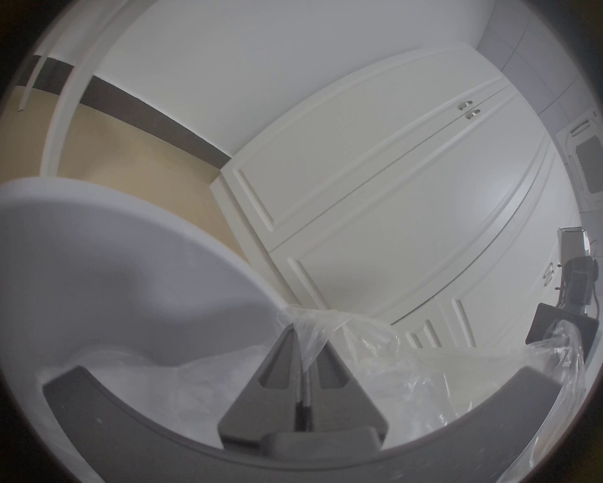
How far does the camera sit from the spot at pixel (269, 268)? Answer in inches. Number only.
21.0

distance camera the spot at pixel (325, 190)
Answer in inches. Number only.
18.9

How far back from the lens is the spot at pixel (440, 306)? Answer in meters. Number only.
0.381

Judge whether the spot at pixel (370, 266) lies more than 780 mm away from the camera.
no

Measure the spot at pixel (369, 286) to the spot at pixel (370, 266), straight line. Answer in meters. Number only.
0.060

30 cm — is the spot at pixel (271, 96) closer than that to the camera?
no

